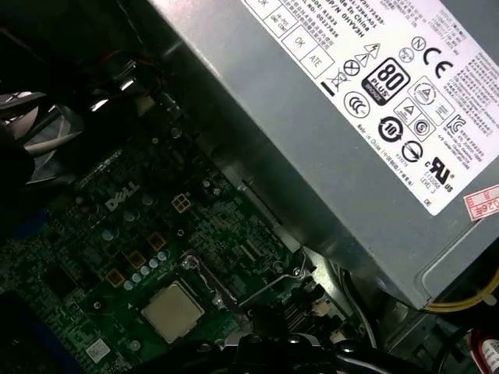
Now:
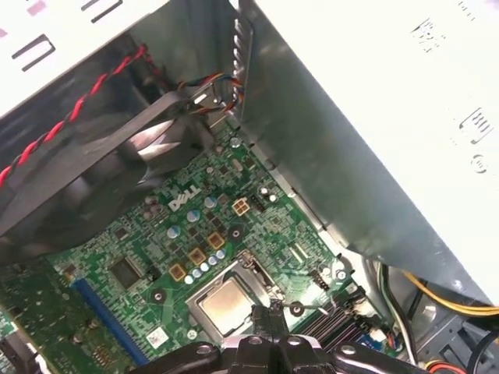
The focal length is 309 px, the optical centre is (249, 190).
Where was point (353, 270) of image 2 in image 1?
[314, 267]
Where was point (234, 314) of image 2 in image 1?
[180, 321]
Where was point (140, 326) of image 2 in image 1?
[79, 339]
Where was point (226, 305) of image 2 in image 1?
[171, 311]
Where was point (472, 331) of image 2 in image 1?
[445, 328]
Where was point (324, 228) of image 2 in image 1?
[280, 223]
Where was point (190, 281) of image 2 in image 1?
[130, 287]
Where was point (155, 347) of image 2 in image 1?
[96, 360]
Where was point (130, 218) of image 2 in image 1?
[64, 221]
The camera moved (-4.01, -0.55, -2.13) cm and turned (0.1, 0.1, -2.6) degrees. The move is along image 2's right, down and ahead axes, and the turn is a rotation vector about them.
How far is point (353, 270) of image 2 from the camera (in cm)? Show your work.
Match in image 1: (314, 267)
Lens distortion: small
With the camera's turn undone = (314, 267) rotated by (-0.1, -0.1, 2.6) degrees = (310, 270)
Parallax in x = 310 - 353 = -43 px
Pixels from centre = 310 - 249 = 61 px
Depth = (focal length · move right - pixels from centre · move ahead) / parallax = (309 · (-4.01) - 61 · (-2.13)) / (-43) = (-1239.09 - (-129.93)) / (-43) = -1109.16 / (-43) = 25.8 cm
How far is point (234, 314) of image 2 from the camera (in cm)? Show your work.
Match in image 1: (180, 321)
Lens distortion: small
With the camera's turn undone = (180, 321) rotated by (-0.1, -0.1, 2.6) degrees = (173, 318)
Parallax in x = 173 - 234 = -61 px
Pixels from centre = 173 - 249 = -76 px
Depth = (focal length · move right - pixels from centre · move ahead) / parallax = (309 · (-4.01) - (-76) · (-2.13)) / (-61) = (-1239.09 - 161.88) / (-61) = -1400.97 / (-61) = 23.0 cm
